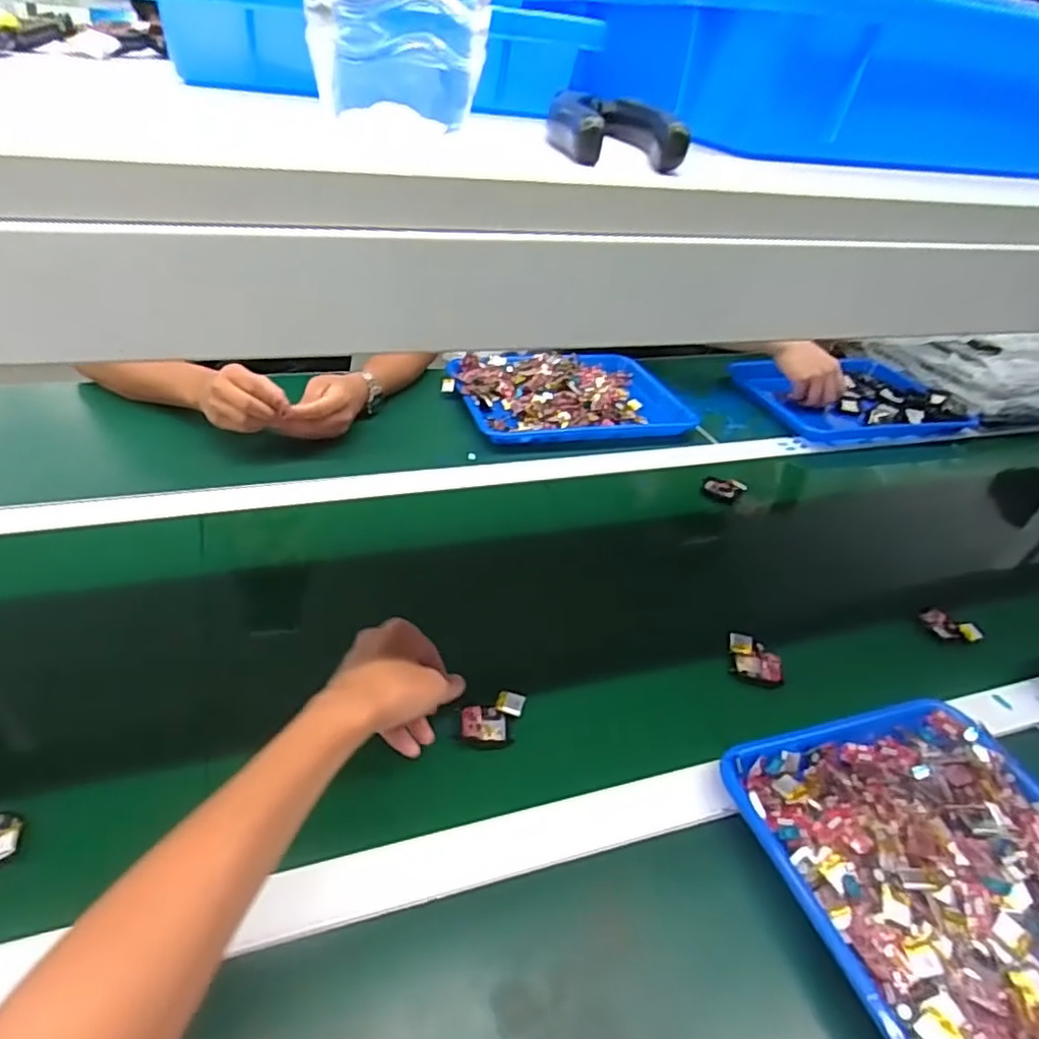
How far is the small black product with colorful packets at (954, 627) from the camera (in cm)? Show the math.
Endpoints: (918, 615), (981, 641)
True size ≈ 7.1 cm
Size in pixels = sqrt((981 - 918)^2 + (641 - 615)^2) = 68 px
Focal length ≈ 650 px
Distance from the camera = focal length * true size / size in pixels = 650 * 7.1 / 68 = 67.9 cm
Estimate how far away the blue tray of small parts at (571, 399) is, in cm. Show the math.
Endpoints: (466, 407), (690, 407)
True size ≈ 33.5 cm
Size in pixels = 690 - 466 = 224 px
Distance from the camera = focal length * true size / size in pixels = 650 * 33.5 / 224 = 97.2 cm
